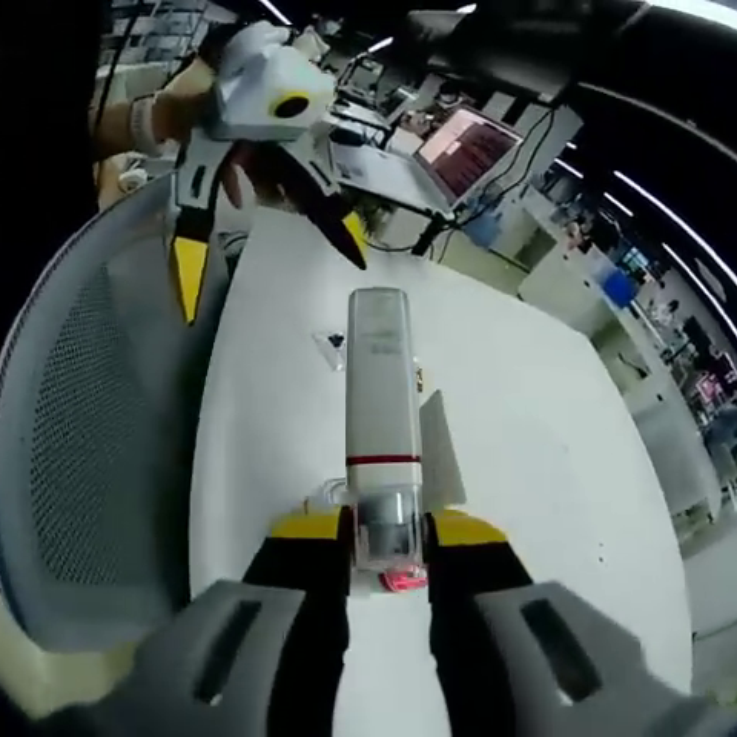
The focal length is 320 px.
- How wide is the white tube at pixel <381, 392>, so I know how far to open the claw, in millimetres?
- Approx. 28 mm
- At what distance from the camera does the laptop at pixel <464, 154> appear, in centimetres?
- Approx. 59.8 cm
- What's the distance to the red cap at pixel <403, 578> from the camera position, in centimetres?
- Approx. 15.0 cm
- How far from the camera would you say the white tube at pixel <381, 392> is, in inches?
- Approx. 5.0 in
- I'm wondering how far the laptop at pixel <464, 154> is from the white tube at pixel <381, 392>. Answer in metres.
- Approx. 0.699 m
